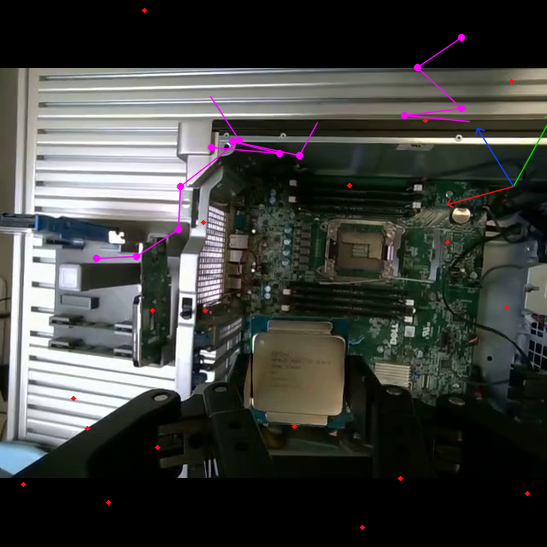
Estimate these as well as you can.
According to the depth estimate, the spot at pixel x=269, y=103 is 45.9 cm from the camera.
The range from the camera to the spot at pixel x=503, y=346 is 40.7 cm.
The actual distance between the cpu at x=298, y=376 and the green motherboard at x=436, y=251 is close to 33.1 cm.
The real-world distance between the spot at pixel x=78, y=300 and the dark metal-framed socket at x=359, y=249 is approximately 41.3 cm.
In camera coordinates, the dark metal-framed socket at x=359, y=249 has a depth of 41.7 cm.
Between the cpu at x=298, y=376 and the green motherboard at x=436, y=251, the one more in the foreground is the cpu.
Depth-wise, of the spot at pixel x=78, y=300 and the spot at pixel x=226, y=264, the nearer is the spot at pixel x=226, y=264.
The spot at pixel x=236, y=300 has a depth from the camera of 44.3 cm.
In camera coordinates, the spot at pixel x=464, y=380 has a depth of 40.5 cm.
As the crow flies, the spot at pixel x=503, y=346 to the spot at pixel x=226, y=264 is 35.5 cm.
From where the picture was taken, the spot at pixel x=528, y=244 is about 39.8 cm away.
